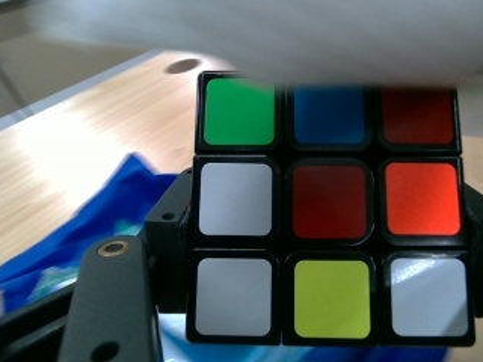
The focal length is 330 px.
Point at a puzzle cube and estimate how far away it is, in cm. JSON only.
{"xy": [329, 207], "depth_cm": 7.2}
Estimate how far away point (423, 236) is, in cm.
7.0
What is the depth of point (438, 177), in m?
0.07
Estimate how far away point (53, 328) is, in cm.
6.3
